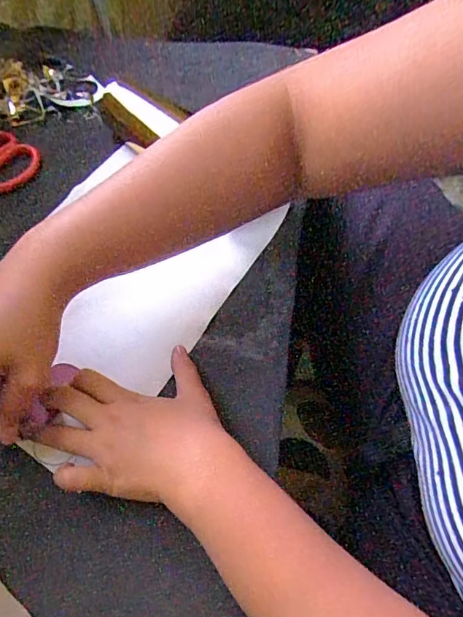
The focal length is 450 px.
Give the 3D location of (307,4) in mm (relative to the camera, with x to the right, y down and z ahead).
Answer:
(80, -345, 624)

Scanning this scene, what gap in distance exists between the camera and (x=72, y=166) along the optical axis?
50.8 cm

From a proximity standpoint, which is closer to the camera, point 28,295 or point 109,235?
point 28,295

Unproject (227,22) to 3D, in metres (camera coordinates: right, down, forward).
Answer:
(-0.013, -0.354, 0.660)

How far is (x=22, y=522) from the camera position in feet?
0.852

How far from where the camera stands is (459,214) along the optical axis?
1.101 feet

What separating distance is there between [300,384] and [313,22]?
49.2 cm

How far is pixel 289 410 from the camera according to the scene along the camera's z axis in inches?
14.56

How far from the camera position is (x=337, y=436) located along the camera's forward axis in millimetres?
361

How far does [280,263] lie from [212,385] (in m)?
0.111

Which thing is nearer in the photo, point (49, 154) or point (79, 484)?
point (79, 484)

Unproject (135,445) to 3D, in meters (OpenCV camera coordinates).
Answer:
(-0.061, 0.087, 0.267)

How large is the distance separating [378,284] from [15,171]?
38.5 centimetres

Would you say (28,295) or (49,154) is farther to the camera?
(49,154)

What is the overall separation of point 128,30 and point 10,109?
0.303 metres

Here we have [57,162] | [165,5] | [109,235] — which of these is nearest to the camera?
[109,235]

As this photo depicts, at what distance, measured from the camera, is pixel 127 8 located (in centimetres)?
71.3

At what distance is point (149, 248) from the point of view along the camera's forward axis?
31.3 centimetres

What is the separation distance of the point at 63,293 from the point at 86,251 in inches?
1.20

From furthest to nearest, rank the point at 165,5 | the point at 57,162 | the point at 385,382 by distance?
1. the point at 165,5
2. the point at 57,162
3. the point at 385,382

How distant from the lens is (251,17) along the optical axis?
63.5 centimetres

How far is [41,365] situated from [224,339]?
6.12 inches

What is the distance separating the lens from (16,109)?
1.771 feet
